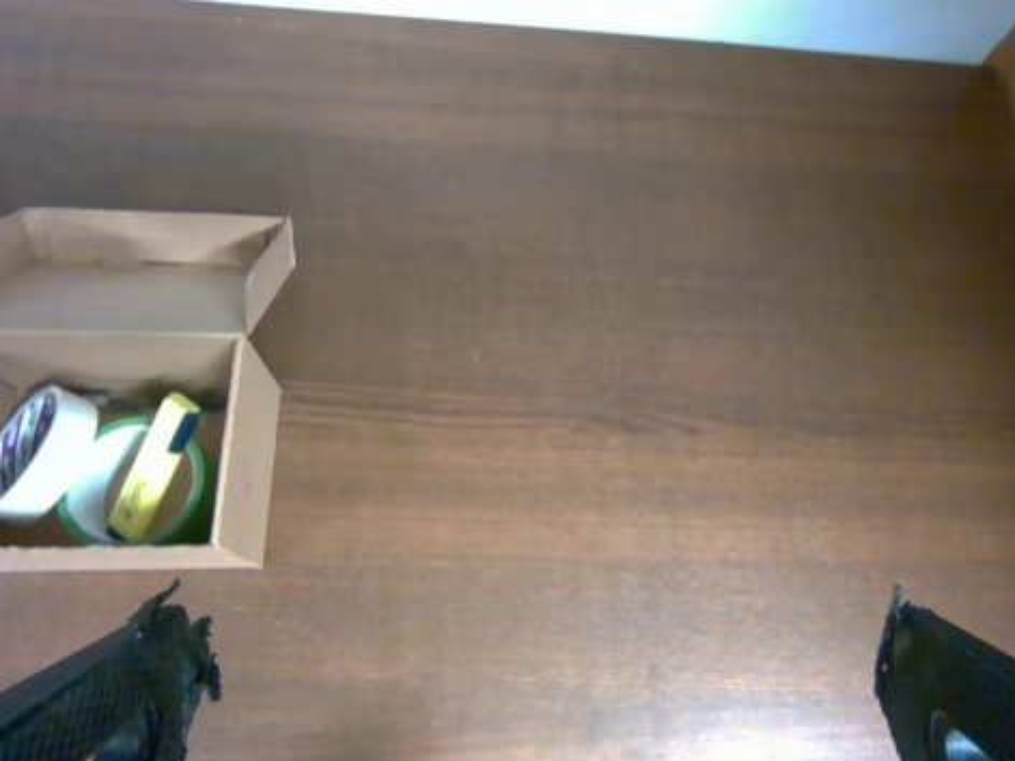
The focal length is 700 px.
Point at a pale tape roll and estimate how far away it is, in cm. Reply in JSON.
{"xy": [31, 464], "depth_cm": 42.4}
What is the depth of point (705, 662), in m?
0.498
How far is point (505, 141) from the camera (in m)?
0.643
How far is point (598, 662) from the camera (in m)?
0.489
